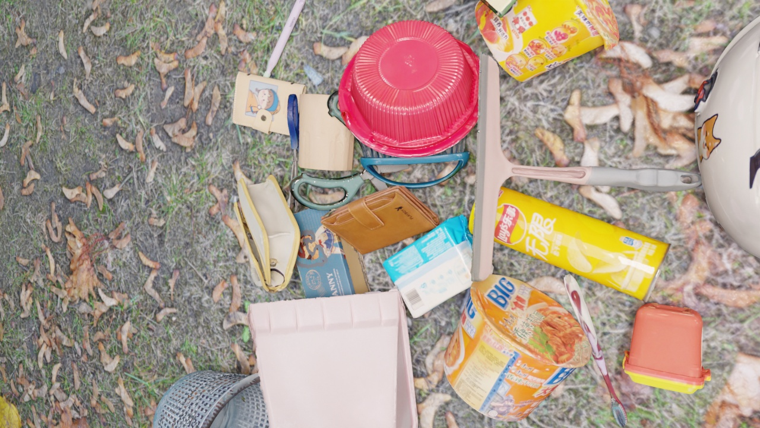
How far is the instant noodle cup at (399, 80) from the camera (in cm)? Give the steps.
Edges: (338, 88), (478, 88)
Physical size across the line of sight ≈ 17.4 cm
Size in pixels = 478 - 338 = 140 px
Focal length ≈ 540 px
Distance from the camera = focal length × physical size / size in pixels = 540 × 17.4 / 140 = 67.1 cm
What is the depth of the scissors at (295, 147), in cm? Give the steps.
Edges: (292, 93), (292, 208)
Physical size across the line of sight ≈ 17.0 cm
Size in pixels = 208 - 93 = 115 px
Distance from the camera = focal length × physical size / size in pixels = 540 × 17.0 / 115 = 79.8 cm
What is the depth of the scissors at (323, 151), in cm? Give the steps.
Edges: (336, 91), (336, 208)
Physical size across the line of sight ≈ 16.0 cm
Size in pixels = 208 - 91 = 117 px
Distance from the camera = focal length × physical size / size in pixels = 540 × 16.0 / 117 = 73.8 cm
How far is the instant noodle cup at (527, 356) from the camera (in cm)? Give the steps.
Edges: (471, 285), (565, 379)
Physical size across the line of sight ≈ 15.6 cm
Size in pixels = √((565 - 471)² + (379 - 285)²) = 133 px
Distance from the camera = focal length × physical size / size in pixels = 540 × 15.6 / 133 = 63.3 cm
